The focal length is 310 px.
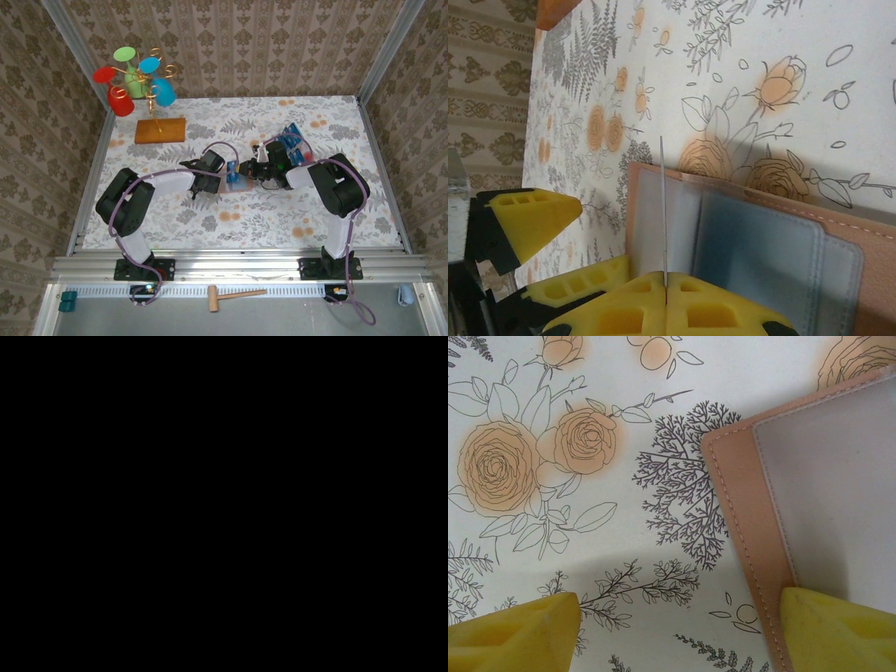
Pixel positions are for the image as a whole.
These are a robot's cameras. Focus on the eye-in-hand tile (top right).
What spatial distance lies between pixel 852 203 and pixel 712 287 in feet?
0.157

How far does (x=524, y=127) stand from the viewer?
62.8cm

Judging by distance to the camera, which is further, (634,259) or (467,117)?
(467,117)

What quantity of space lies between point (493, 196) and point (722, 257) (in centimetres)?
17.1

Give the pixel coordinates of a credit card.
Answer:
[663,203]

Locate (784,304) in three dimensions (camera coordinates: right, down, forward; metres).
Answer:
(0.036, 0.043, 0.098)

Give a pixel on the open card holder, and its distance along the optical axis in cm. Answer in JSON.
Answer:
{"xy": [883, 266], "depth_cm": 7.6}

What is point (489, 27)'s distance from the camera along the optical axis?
1.848 feet

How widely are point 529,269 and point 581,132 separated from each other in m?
0.300

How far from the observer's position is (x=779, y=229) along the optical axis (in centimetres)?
10.0

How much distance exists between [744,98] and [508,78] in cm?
60.3

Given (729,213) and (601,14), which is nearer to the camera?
(729,213)

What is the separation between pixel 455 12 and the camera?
1.747 ft

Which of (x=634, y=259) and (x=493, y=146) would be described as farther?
(x=493, y=146)

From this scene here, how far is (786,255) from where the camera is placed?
98 millimetres

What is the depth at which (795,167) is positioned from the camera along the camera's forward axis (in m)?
0.106

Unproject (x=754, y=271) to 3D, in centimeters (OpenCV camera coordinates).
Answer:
(2.9, 3.6, 10.7)

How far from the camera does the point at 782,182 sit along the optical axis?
0.363 ft

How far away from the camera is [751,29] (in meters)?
0.126
